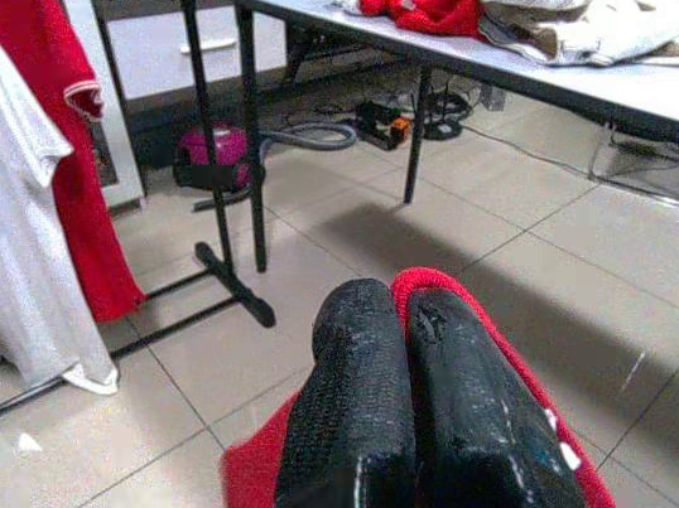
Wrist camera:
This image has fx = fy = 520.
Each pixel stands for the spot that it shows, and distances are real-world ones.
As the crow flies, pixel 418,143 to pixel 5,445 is 119cm.
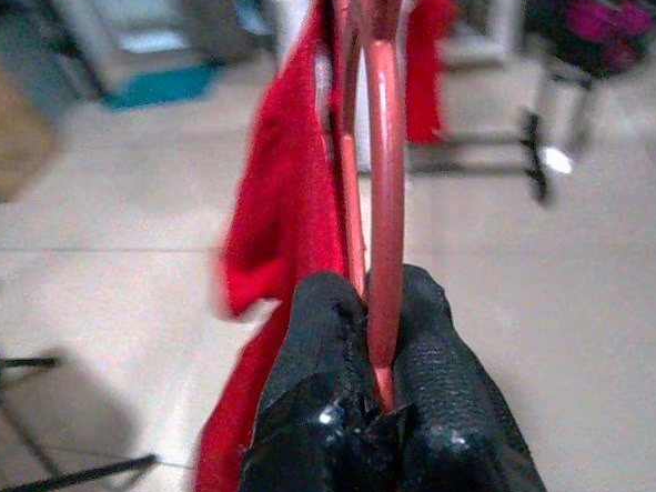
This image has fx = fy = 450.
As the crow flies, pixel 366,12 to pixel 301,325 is 5cm.
